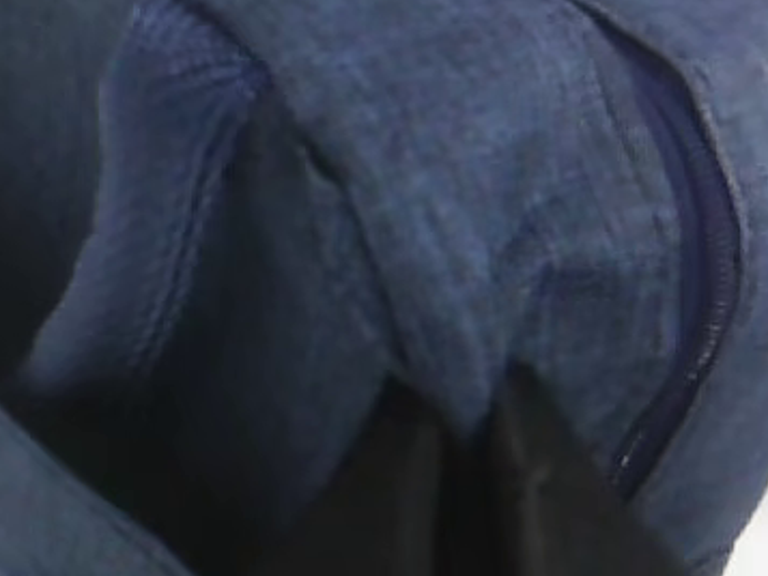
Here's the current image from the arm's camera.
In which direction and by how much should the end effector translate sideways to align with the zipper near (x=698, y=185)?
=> Right by 25 millimetres
